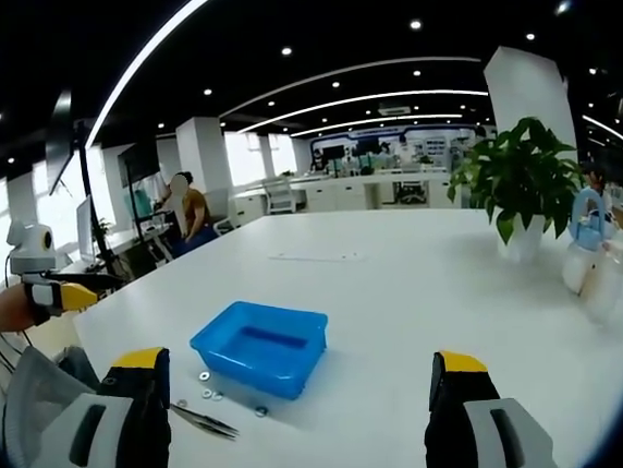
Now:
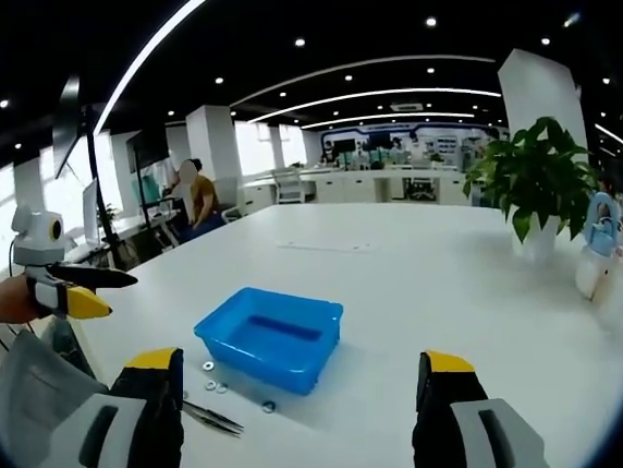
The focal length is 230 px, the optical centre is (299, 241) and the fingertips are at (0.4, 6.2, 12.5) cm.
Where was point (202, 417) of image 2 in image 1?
[199, 422]
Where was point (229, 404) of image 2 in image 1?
[224, 410]
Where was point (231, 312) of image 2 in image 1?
[224, 325]
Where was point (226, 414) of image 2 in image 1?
[221, 419]
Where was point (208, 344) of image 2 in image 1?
[203, 355]
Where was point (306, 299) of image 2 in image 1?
[294, 310]
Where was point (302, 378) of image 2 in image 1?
[289, 383]
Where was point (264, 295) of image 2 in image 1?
[254, 307]
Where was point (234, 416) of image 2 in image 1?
[230, 420]
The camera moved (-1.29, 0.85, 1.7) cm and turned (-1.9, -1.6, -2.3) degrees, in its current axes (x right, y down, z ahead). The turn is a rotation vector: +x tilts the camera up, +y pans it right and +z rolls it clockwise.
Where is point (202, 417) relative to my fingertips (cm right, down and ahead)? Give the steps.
Same point in image 1: (199, 422)
Lens distortion: too large to triangulate
Depth by eye ≈ 18.2 cm
Right of the camera ≈ -10.7 cm
Down from the camera ≈ 19.4 cm
From the fingertips = (right, down, depth) - fingertips = (-10.7, 19.4, 18.2) - (0.4, 6.2, 12.5) = (-11.1, 13.2, 5.7) cm
Between the fingers? no
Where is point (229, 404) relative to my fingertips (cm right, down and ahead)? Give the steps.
Same point in image 1: (224, 410)
Lens distortion: too large to triangulate
Depth by eye ≈ 20.3 cm
Right of the camera ≈ -7.9 cm
Down from the camera ≈ 18.3 cm
From the fingertips = (right, down, depth) - fingertips = (-7.9, 18.3, 20.3) - (0.4, 6.2, 12.5) = (-8.3, 12.1, 7.8) cm
Between the fingers? no
